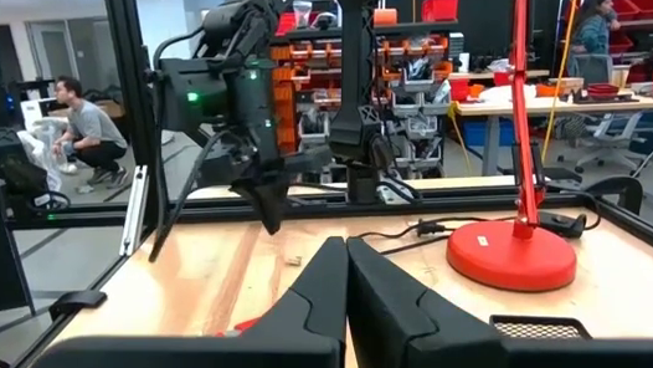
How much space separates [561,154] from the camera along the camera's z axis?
11.687 feet

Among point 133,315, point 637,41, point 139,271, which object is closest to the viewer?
point 133,315

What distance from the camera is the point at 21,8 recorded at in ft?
13.144

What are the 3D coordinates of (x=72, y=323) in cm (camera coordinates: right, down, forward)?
(-27.9, 15.3, 42.3)

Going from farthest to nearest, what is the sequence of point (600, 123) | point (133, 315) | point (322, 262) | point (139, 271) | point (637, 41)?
point (637, 41) → point (600, 123) → point (139, 271) → point (133, 315) → point (322, 262)

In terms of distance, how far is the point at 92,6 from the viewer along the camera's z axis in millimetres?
4163

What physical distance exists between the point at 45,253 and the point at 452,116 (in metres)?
2.501

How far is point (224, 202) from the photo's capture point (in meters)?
0.715

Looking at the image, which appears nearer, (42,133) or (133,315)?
(133,315)

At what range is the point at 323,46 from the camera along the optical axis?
2.157m

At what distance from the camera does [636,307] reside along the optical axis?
428 millimetres

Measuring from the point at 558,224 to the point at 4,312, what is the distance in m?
2.234

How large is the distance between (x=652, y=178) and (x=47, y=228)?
144.92 inches

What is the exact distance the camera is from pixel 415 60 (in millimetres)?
2098

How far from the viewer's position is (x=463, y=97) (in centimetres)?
232.2

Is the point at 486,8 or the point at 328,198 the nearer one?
the point at 328,198

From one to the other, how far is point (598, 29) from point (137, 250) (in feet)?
12.592

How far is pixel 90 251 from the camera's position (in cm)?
234.0

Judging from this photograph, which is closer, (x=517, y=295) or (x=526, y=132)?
(x=517, y=295)

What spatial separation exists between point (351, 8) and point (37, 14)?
4.898 meters

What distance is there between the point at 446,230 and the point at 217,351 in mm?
599

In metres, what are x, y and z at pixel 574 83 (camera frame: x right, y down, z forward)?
(1.397, -0.566, 2.346)

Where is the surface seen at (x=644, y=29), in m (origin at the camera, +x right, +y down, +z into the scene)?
(2.737, -1.334, 3.607)
